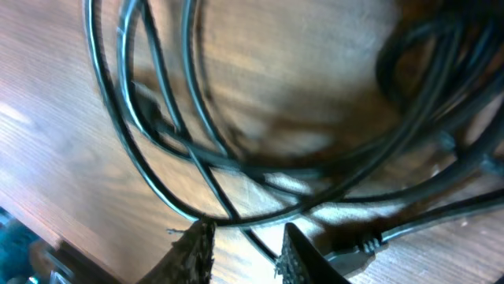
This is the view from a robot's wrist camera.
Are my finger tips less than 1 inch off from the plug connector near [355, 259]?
Nope.
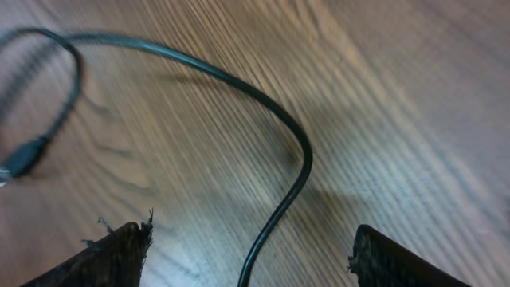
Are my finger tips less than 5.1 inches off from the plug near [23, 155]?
Nope.
